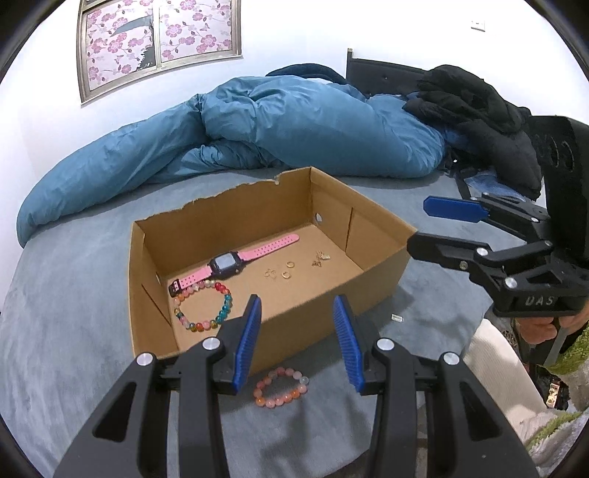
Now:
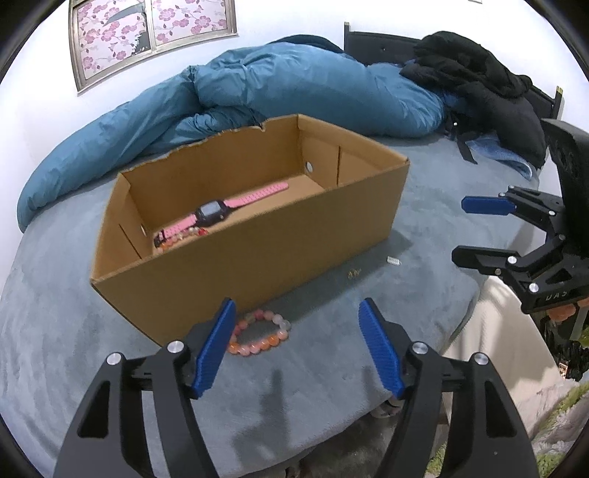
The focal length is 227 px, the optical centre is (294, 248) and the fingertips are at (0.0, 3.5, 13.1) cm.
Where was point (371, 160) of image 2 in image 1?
[383, 227]
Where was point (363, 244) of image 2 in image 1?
[371, 302]
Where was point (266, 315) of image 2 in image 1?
[287, 372]
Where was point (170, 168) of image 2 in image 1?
[185, 218]
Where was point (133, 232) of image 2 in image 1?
[150, 284]
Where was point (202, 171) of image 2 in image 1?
[217, 223]
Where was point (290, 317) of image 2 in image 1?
[308, 373]
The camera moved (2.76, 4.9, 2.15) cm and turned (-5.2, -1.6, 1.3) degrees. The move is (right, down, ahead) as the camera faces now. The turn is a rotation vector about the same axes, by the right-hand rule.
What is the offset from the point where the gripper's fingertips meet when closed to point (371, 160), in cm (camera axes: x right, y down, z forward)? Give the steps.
Match in image 1: (383, 227)
Lens distortion: too large to triangulate
Estimated depth ≈ 24.1 cm
Right of the camera ≈ 8.9 cm
Down from the camera ≈ -10.3 cm
Offset = (right, down, depth) - fingertips = (8.9, -10.3, 24.1) - (0.0, 3.5, 13.1) = (8.9, -13.8, 11.0) cm
If I closed now, would that point be between the fingertips? no
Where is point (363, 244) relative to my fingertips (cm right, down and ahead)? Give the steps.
Match in image 1: (371, 302)
Lens distortion: too large to triangulate
Estimated depth ≈ 24.6 cm
Right of the camera ≈ 7.7 cm
Down from the camera ≈ -0.5 cm
Offset = (right, down, depth) - fingertips = (7.7, -0.5, 24.6) - (0.0, 3.5, 13.1) = (7.7, -4.0, 11.5) cm
If I closed now, would that point be between the fingertips? no
